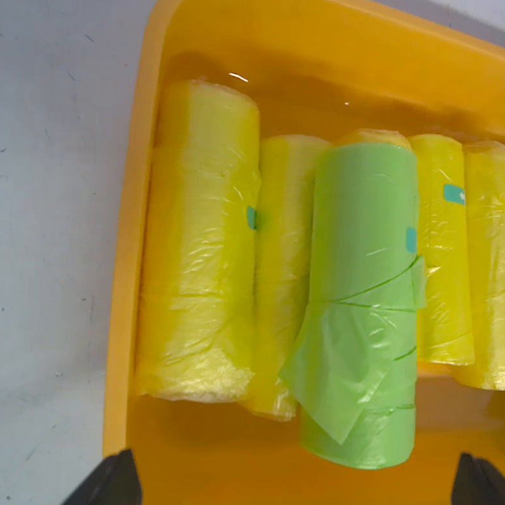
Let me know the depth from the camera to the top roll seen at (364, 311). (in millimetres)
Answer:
178
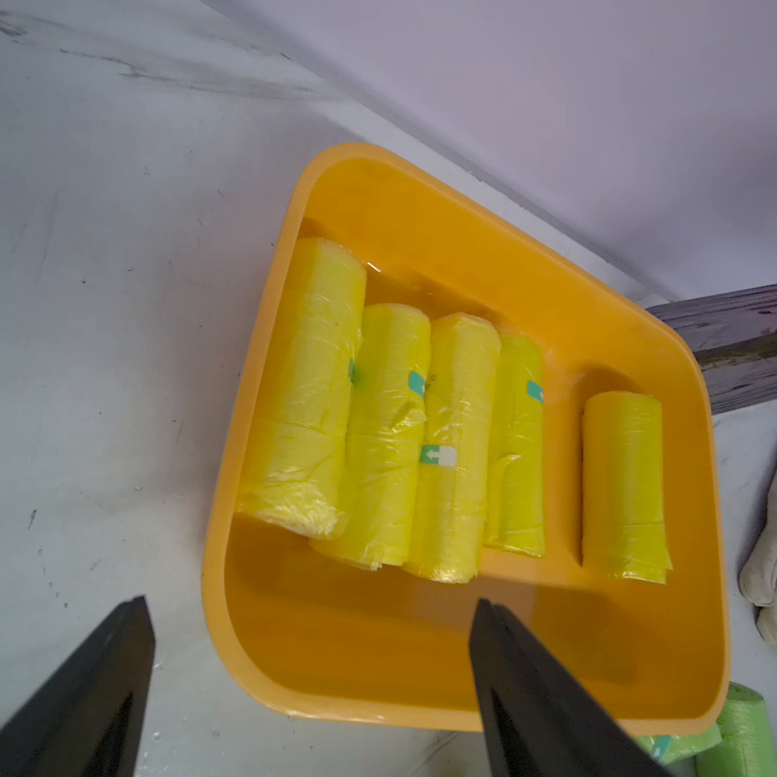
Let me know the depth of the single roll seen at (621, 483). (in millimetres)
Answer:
316
